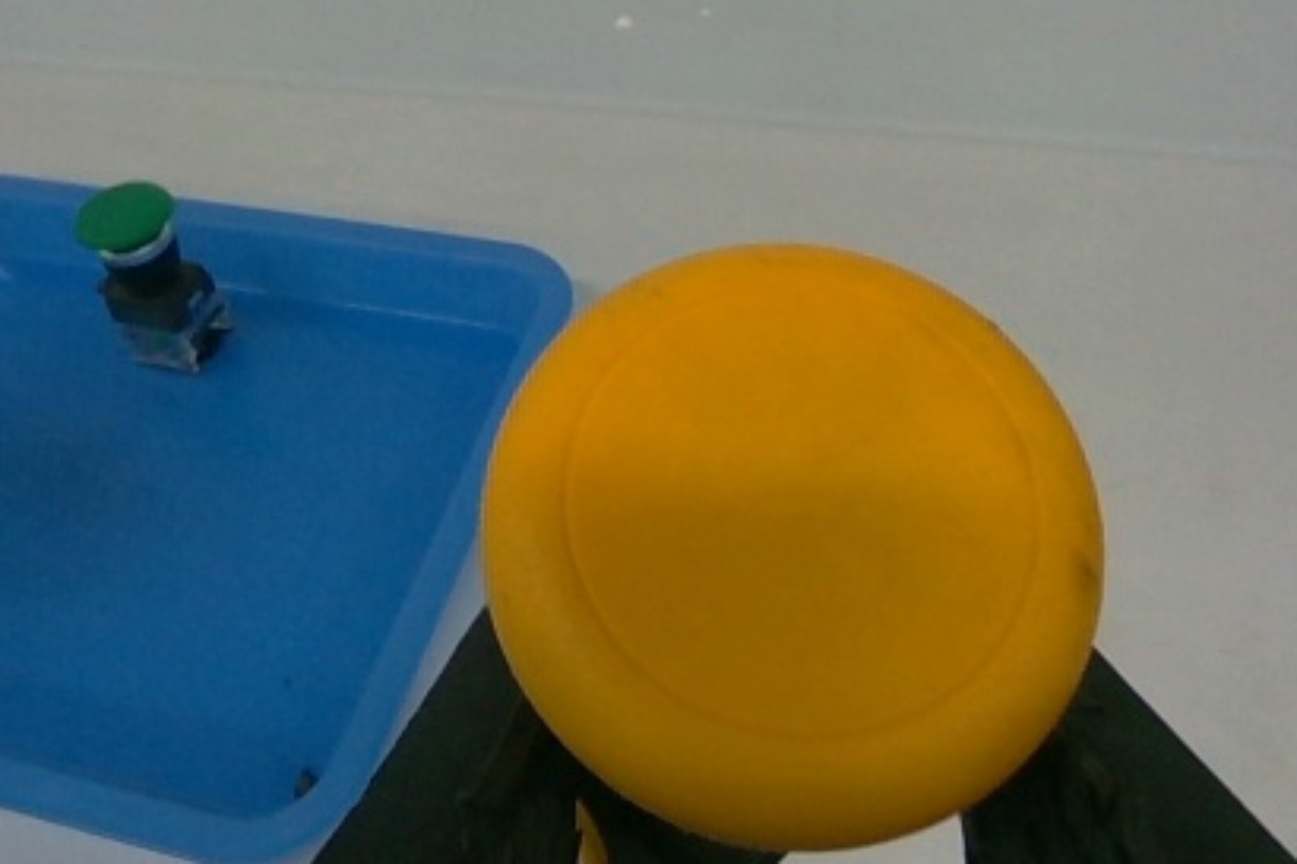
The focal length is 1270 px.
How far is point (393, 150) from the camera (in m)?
0.63
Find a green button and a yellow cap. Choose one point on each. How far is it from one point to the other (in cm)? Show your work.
Green button: pixel (121, 219), depth ≈ 47.8 cm
Yellow cap: pixel (795, 520), depth ≈ 7.3 cm
Offset in the image plane ≈ 21.0 cm
Depth offset = 47.8 − 7.3 = 40.5 cm
Distance = √(offset in the image plane² + depth offset²) = √(21.0² + 40.5²) = 45.6 cm
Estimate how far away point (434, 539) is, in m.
0.42
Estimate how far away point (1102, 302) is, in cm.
52.3
